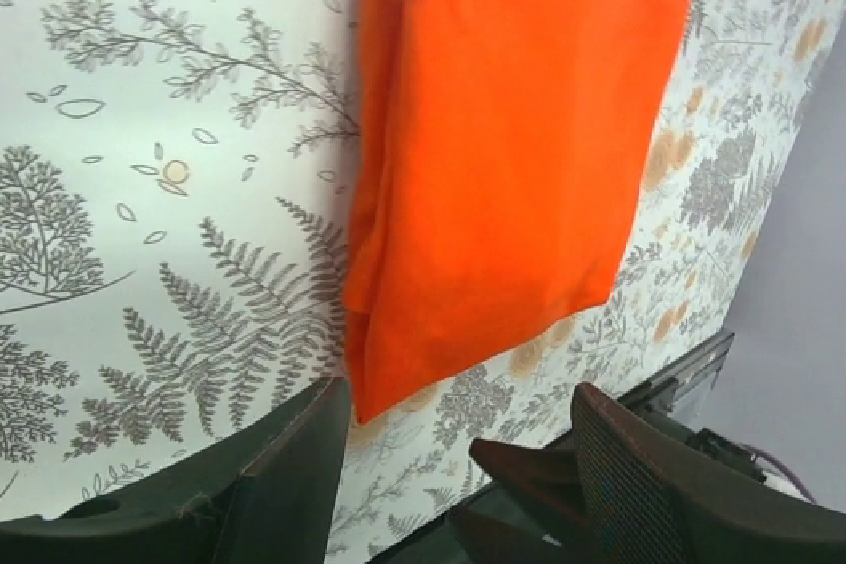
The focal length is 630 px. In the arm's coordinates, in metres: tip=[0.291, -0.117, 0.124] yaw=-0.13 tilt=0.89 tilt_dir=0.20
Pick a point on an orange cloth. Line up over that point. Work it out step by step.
Orange cloth: at (516, 56)
Spot straight below the gripper: (202, 244)
Gap right in the image ≈ 0.125 m
Gap up in the image ≈ 0.043 m
Image right, in the arm's axes = (cos(yaw), sin(yaw)) = (cos(-0.13), sin(-0.13)) = (0.992, -0.130)
Image up, in the arm's axes = (-sin(yaw), cos(yaw)) = (0.130, 0.992)
Move = gap right × image right + gap up × image up = 0.125 × (0.992, -0.130) + 0.043 × (0.130, 0.992) = (0.130, 0.026) m
Target = tip + move = (0.291, -0.117) + (0.130, 0.026) = (0.421, -0.091) m
Distance to move = √(0.130² + 0.026²) = 0.133 m
Lined up to begin with (within 0.02 m)? 0.133 ≥ 0.02, so no
